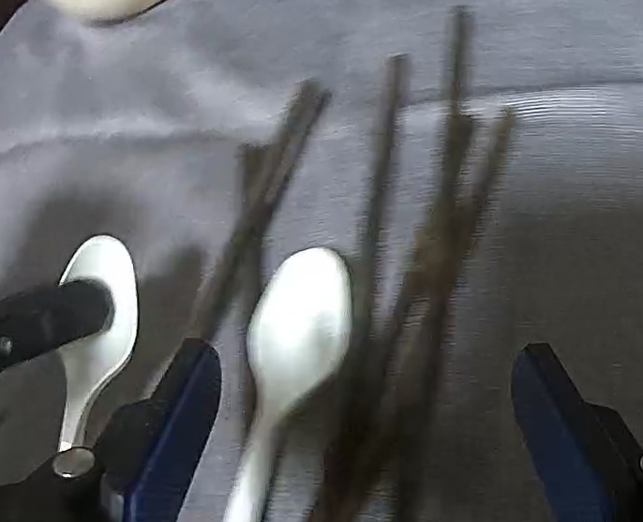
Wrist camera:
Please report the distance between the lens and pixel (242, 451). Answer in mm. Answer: About 174 millimeters.
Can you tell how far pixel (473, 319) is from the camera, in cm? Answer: About 16.4 centimeters.
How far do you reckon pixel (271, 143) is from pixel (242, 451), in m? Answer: About 0.122 meters.
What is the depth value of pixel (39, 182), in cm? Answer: About 29.6 centimeters.
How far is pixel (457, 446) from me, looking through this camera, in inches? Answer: About 5.9 inches.
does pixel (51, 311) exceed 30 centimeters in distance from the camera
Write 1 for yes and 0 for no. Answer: 0
